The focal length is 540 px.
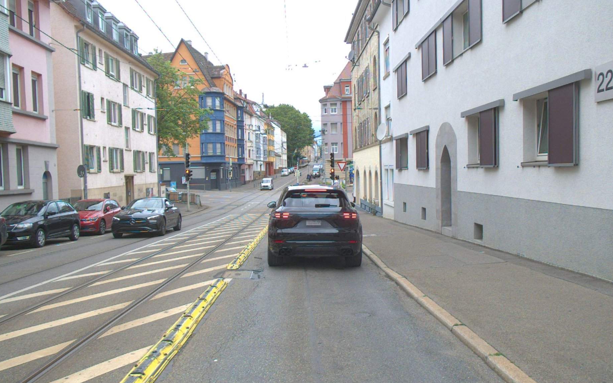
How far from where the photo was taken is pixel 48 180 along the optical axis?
26.4 meters

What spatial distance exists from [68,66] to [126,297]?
25.2m

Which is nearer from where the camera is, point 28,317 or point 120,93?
point 28,317

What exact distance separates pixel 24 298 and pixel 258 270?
4358 millimetres

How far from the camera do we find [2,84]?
21214 mm

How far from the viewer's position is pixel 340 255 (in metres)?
10.5

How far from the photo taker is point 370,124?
3336 cm

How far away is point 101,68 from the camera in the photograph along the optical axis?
33.4m

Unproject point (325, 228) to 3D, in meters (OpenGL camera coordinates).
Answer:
(0.36, -0.68, -10.42)

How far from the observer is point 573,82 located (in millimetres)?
8450

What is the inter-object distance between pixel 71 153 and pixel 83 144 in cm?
80

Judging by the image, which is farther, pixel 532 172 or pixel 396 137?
pixel 396 137

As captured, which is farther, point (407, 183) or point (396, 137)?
point (396, 137)

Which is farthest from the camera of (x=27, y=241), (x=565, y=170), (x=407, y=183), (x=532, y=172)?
(x=407, y=183)

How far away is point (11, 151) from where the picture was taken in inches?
893

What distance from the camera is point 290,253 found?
10490 mm

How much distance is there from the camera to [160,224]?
20.4 meters

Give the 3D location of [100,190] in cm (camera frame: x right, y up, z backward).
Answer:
(-1247, 8, -3273)

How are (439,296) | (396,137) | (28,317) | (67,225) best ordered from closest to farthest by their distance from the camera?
1. (28,317)
2. (439,296)
3. (67,225)
4. (396,137)

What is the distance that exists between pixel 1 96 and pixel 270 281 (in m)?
17.2

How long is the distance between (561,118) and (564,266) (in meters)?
2.37

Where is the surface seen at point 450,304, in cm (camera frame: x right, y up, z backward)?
(192, -144, -717)

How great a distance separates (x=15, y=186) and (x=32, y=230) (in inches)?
295
